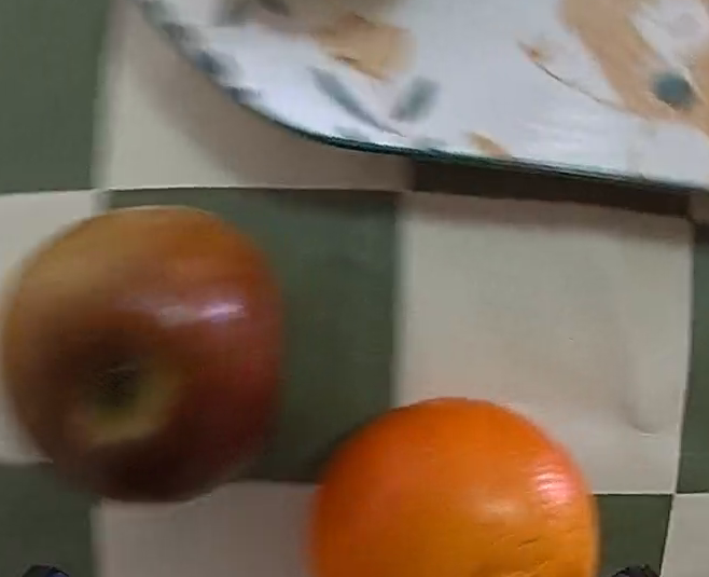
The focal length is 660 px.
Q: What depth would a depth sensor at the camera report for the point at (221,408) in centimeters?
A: It's roughly 11.8 centimetres from the lens.
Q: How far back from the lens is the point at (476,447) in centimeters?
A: About 12.5 centimetres from the camera.
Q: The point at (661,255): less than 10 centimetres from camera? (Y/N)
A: N
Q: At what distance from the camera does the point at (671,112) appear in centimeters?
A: I'd say 15.7 centimetres.
